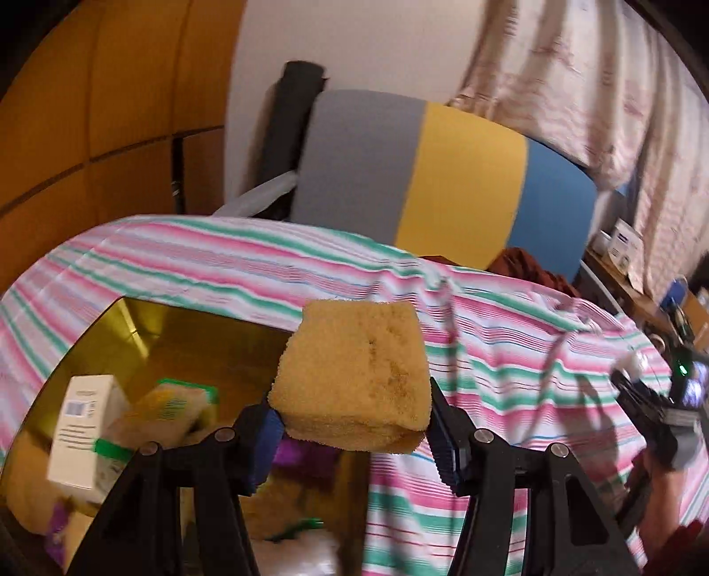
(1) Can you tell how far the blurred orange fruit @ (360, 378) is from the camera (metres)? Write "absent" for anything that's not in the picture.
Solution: absent
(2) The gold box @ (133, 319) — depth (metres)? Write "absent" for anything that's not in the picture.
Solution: 0.229 meters.
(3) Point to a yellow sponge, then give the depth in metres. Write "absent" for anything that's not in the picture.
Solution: (355, 377), 0.103 meters
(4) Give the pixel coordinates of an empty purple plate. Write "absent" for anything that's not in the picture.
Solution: absent
